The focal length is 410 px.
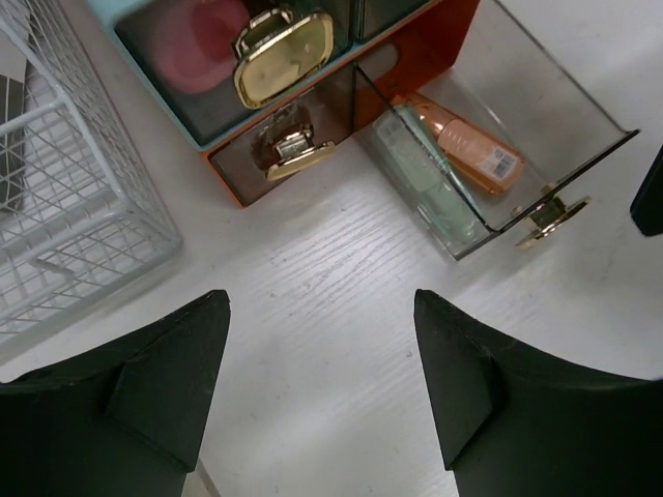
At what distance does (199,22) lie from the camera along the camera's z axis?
0.380 ft

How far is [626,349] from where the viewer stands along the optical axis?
0.718 feet

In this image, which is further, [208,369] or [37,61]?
[37,61]

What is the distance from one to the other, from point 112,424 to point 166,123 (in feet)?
0.74

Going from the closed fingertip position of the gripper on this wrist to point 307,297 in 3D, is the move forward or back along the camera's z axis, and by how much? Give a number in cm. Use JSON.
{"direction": "forward", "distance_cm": 8.1}

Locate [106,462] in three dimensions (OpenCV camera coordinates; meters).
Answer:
(-0.041, 0.037, 0.072)

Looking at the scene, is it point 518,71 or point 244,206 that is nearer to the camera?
point 244,206

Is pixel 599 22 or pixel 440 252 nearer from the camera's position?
pixel 440 252

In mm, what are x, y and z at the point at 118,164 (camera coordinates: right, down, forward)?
(-105, -44, 196)

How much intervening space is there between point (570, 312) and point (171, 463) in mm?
213

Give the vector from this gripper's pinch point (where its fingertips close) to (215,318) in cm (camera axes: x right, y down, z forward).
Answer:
(-3.4, 0.5, -1.4)

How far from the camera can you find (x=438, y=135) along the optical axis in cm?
22.9

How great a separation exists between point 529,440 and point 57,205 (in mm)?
273

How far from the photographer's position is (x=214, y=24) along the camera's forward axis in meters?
0.12

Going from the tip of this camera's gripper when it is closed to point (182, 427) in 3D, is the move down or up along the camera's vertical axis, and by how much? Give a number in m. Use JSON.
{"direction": "down", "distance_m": 0.029}

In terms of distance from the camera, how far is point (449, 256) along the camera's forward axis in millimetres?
233

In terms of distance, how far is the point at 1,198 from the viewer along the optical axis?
9.32 inches

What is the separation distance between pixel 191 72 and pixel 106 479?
11.4cm

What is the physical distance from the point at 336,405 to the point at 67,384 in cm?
16.9

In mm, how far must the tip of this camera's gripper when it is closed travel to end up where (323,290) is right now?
82

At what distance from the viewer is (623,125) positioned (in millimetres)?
248

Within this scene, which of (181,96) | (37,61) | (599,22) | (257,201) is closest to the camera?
(181,96)

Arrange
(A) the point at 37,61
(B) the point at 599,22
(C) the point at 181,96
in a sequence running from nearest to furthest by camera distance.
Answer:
(C) the point at 181,96 < (A) the point at 37,61 < (B) the point at 599,22

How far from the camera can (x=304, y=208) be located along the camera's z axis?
24.2 cm

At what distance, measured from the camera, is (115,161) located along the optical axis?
0.20 metres

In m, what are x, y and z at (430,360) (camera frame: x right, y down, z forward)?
(0.029, 0.033, 0.124)

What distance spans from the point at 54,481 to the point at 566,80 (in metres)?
0.31
